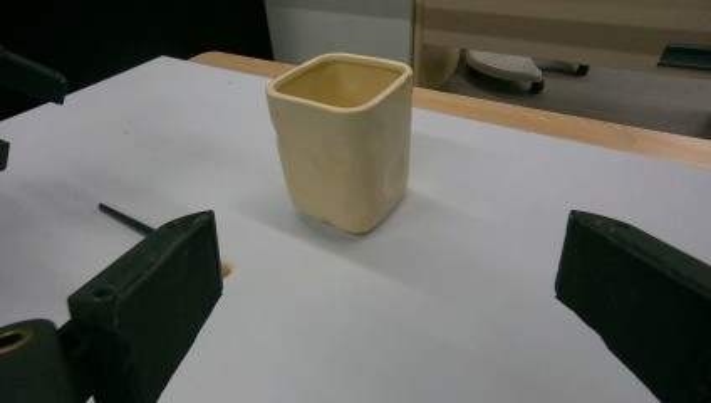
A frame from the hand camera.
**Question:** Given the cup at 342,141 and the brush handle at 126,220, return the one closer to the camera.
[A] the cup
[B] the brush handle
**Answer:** [A]

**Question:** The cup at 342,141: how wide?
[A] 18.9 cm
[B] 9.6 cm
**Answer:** [B]

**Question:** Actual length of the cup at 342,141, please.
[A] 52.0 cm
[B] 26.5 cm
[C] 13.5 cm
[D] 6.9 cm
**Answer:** [C]

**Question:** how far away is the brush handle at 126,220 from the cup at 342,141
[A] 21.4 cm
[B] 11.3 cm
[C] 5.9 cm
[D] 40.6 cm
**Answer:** [A]

